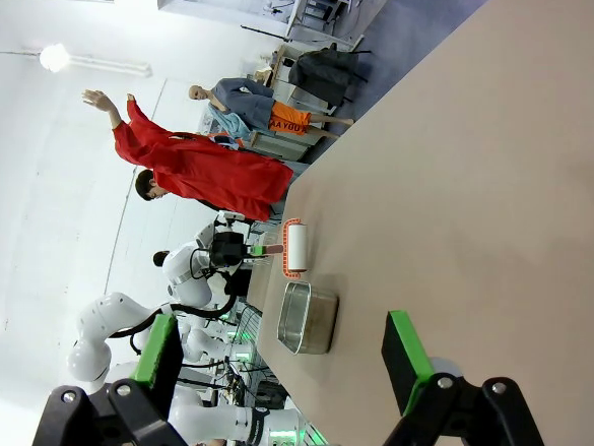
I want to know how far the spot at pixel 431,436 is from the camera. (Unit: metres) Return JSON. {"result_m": 0.077}
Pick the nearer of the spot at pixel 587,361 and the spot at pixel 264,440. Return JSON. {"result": "spot at pixel 587,361"}
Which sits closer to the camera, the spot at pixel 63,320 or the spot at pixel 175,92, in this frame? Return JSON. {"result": "spot at pixel 63,320"}
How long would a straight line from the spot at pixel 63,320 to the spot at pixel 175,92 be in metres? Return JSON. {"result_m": 3.325}
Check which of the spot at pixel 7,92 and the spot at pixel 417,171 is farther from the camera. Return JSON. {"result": "spot at pixel 7,92"}
